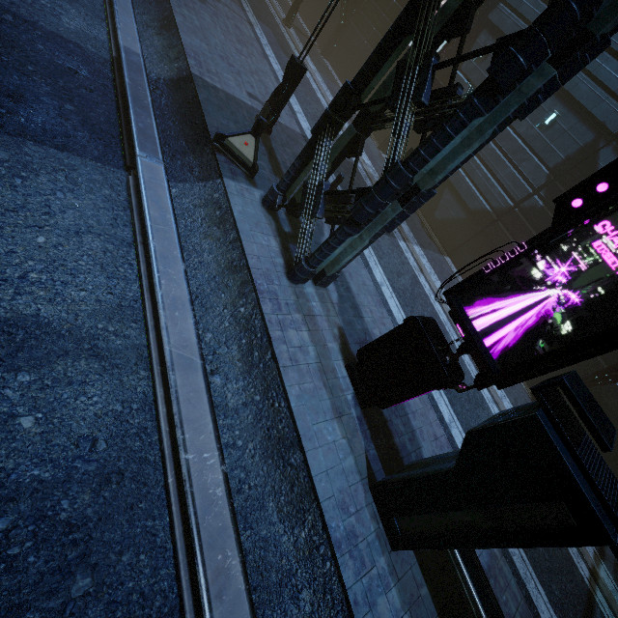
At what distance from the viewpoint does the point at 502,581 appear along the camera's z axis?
7.12 meters

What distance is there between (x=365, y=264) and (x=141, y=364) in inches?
312

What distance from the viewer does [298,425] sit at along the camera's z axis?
5.88 meters

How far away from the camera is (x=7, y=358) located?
182 inches

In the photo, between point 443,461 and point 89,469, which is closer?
point 89,469

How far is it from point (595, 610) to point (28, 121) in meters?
19.4

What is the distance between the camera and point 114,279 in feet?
20.6

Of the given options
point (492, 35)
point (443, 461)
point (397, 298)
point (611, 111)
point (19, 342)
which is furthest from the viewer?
point (492, 35)

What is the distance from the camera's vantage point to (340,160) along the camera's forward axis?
27.1 ft

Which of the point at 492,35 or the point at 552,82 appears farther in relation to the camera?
the point at 492,35

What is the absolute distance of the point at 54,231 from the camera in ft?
19.7

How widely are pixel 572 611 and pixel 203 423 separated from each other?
435 inches

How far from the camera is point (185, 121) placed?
9.75 m

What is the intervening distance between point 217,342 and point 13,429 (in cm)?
336

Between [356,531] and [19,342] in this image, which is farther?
[356,531]

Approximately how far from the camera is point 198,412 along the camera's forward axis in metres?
5.21

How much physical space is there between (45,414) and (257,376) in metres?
3.38

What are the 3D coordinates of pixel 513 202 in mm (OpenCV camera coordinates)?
(10740, -5611, 16250)

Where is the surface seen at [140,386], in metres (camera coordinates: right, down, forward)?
(-3.03, 1.40, 5.55)

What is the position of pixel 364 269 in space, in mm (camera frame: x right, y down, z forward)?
(1951, -1374, 10859)

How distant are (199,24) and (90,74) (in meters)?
6.88

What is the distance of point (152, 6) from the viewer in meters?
12.7

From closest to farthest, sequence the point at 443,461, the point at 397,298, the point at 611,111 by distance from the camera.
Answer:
the point at 443,461 < the point at 397,298 < the point at 611,111
